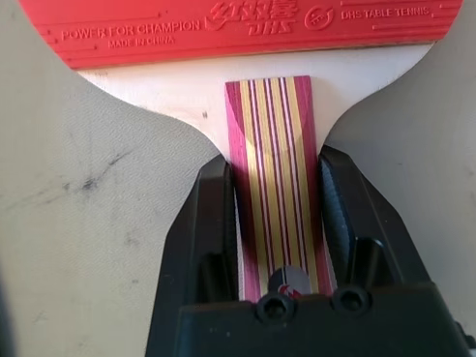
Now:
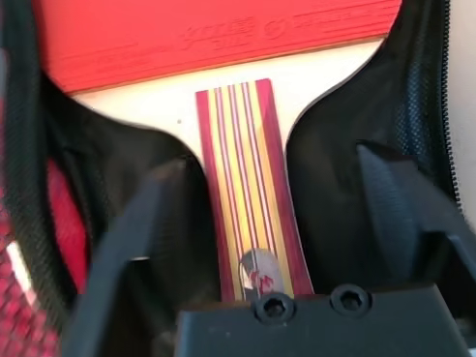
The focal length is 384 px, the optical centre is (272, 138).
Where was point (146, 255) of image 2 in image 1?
on the gripper
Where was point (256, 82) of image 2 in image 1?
moved
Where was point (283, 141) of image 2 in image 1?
moved
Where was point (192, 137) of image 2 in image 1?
moved
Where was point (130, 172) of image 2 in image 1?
out of view
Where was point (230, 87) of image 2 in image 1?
moved
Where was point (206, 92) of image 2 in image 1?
moved
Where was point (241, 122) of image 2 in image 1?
moved
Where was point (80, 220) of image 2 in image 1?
out of view
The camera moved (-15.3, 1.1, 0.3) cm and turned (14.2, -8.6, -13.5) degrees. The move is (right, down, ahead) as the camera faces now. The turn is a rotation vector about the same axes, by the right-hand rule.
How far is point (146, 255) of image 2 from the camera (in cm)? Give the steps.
In image 1: it moves with the camera, so can't triangulate
Depth: about 8.3 cm
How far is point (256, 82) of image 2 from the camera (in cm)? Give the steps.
In image 1: it moved, so can't triangulate
Depth: about 13.2 cm
